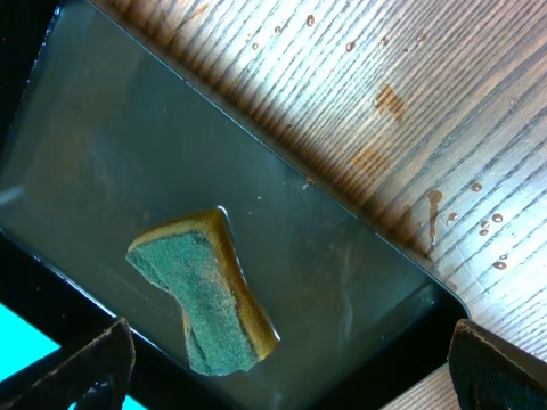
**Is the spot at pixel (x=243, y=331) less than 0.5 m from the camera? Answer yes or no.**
yes

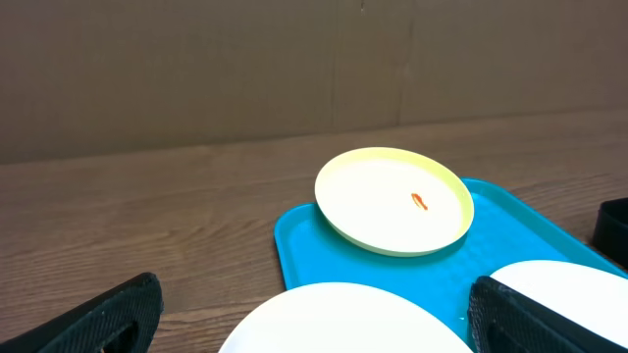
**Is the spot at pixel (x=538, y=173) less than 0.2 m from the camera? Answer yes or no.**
no

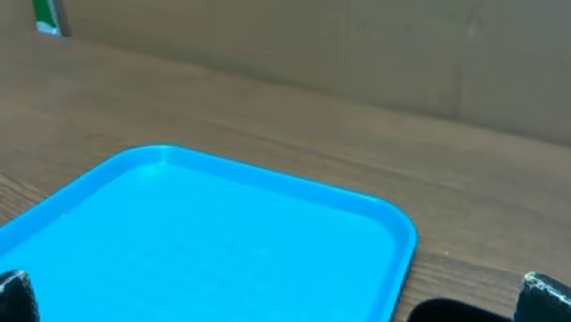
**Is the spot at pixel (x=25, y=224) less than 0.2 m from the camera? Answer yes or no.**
no

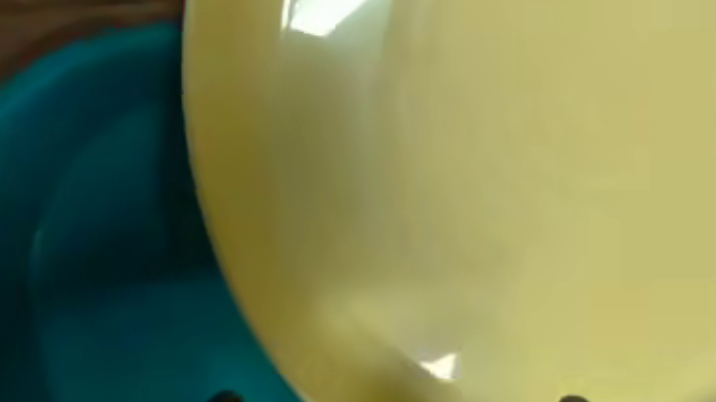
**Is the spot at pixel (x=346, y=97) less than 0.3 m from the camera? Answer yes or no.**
yes

